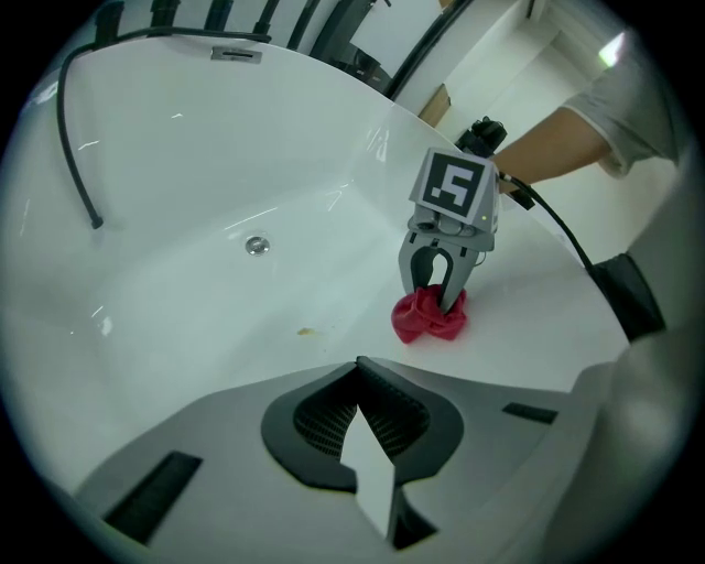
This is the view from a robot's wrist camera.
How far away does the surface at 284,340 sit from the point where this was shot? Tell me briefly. 34.7 cm, roughly.
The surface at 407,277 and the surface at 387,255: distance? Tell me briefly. It's about 37.7 cm.
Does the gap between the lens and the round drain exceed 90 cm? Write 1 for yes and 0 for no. 0
